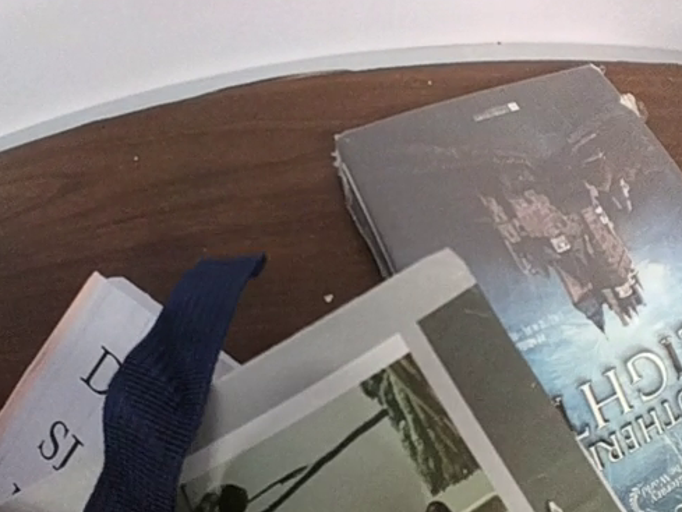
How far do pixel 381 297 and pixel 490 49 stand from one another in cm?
22.8

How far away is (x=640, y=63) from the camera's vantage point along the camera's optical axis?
0.806 feet

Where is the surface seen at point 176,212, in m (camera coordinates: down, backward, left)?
(-0.022, -0.221, 0.081)

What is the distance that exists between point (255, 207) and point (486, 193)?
0.104 metres

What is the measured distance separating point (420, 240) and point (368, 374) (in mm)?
87

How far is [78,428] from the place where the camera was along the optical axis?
13.7 centimetres

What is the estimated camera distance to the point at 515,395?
0.096 m

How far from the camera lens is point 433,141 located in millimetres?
195

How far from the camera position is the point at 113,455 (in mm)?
87

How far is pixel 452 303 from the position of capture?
10.4 cm

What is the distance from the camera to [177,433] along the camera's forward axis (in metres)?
0.091

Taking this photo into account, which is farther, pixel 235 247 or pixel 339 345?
pixel 235 247

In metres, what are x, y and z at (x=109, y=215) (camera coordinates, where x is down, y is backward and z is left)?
(-0.022, -0.226, 0.121)

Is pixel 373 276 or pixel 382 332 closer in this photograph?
pixel 382 332

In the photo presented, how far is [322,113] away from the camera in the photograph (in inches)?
9.46

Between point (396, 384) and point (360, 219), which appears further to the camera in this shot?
point (360, 219)

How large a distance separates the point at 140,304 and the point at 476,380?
11.7cm

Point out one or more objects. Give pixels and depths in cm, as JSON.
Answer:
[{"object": "photo cover", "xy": [473, 395], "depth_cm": 9.7}, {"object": "navy strap", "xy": [158, 409], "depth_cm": 9.4}]
